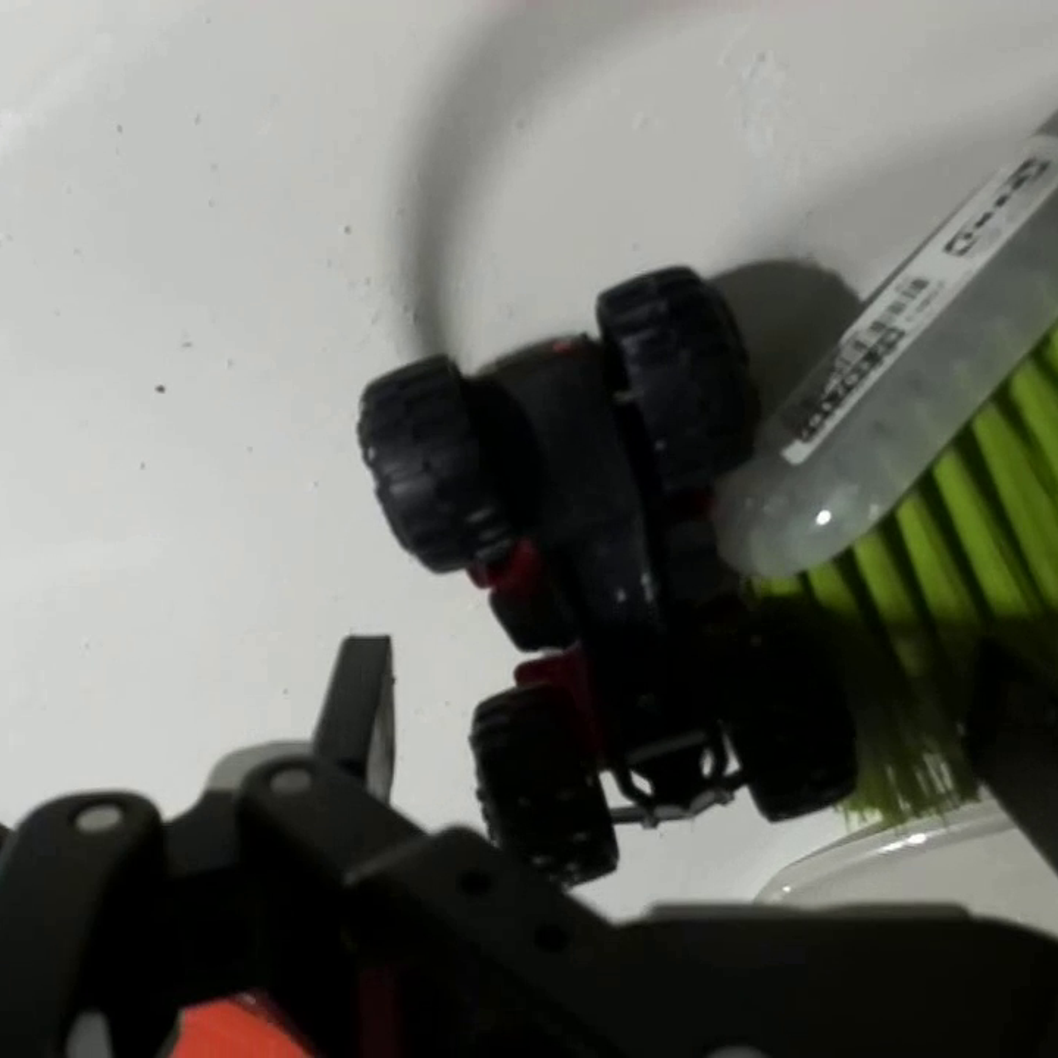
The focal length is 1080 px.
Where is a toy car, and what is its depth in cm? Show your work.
Position in the image: (547, 460)
Endpoints: (537, 348), (687, 816)
Size in pixels = √((687 − 537)² + (816 − 348)²) = 491 px
Real size ≈ 7.4 cm
Depth = focal length × real size ÷ size in pixels = 1080 × 7.4 ÷ 491 = 16.3 cm
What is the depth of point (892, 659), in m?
0.163
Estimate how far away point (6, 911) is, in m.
0.094
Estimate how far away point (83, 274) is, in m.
0.178
